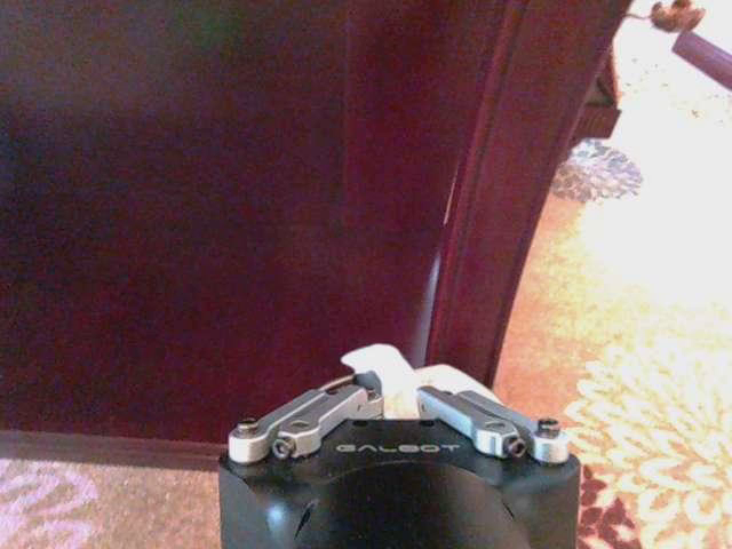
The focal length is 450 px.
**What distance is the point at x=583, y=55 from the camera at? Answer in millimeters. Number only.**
277

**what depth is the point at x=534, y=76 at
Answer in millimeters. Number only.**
289

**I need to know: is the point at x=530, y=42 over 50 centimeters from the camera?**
no

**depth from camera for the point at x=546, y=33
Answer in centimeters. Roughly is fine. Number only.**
27

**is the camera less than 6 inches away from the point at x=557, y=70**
no

